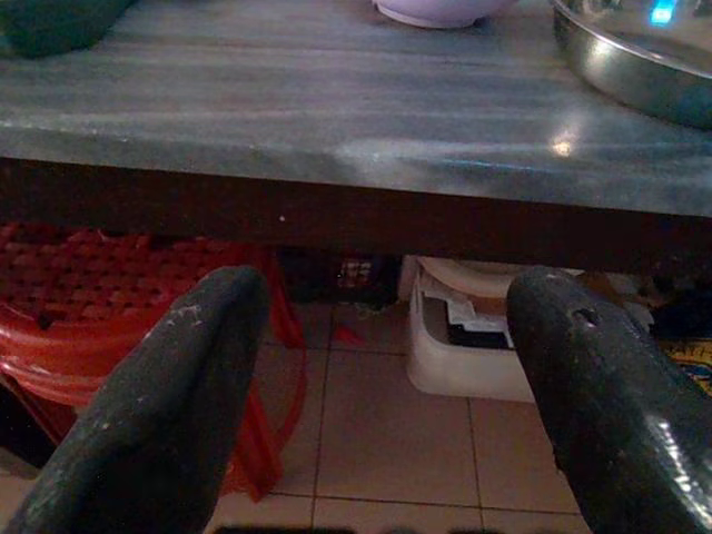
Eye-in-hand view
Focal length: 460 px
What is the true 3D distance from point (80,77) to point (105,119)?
about 32 mm

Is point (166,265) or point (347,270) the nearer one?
point (166,265)

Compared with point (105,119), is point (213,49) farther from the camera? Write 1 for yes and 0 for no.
1

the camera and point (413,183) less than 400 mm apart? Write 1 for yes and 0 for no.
1

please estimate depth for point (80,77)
about 197 mm

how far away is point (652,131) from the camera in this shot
about 206 mm

